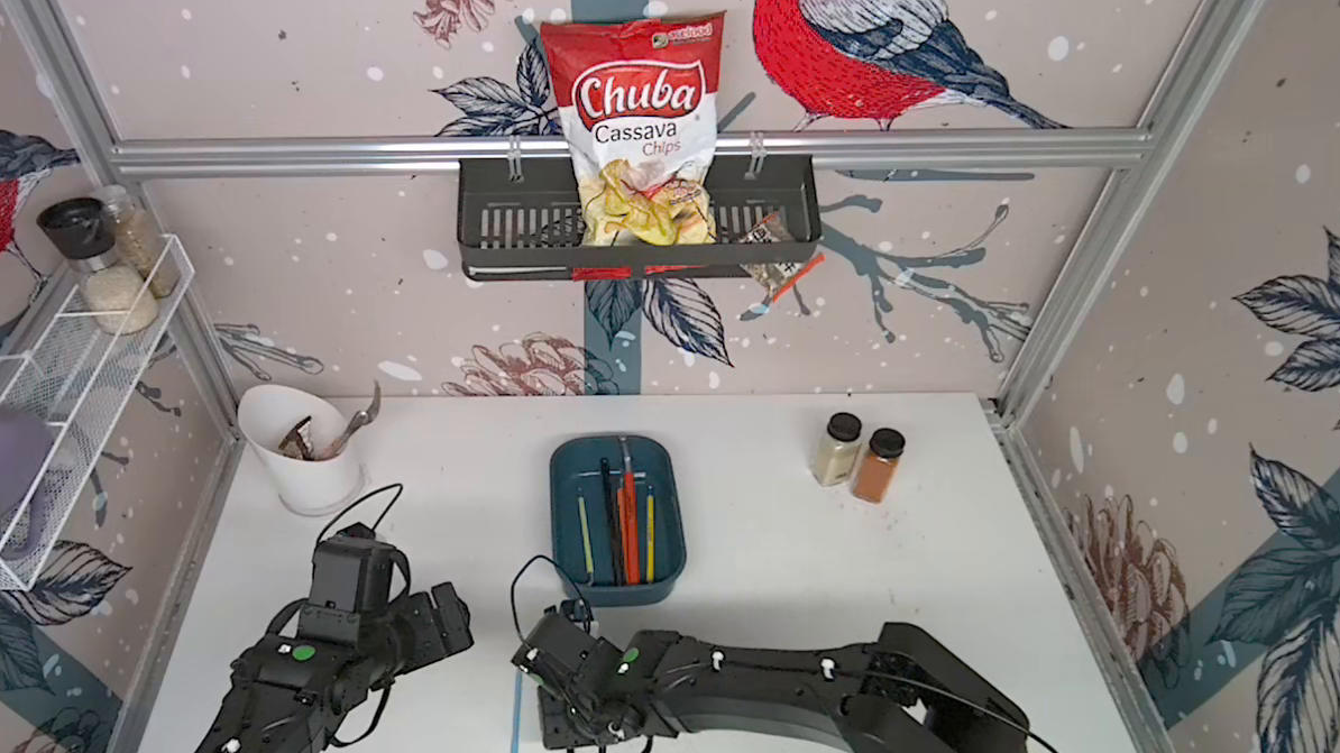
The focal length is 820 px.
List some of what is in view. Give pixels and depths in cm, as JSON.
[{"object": "red hex key", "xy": [631, 487], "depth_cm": 110.9}, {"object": "long black hex key", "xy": [604, 461], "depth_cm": 113.1}, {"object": "green hex key", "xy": [586, 524], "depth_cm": 109.7}, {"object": "orange spice bottle", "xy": [874, 481], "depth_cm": 109.7}, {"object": "white utensil cup", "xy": [310, 487], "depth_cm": 107.2}, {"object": "red handled brush", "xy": [753, 313], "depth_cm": 118.5}]
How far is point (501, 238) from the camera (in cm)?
94.8
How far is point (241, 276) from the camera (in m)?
1.105
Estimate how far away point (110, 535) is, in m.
0.988
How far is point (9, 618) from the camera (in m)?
0.820
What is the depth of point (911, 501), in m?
1.126
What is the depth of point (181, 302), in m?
0.918
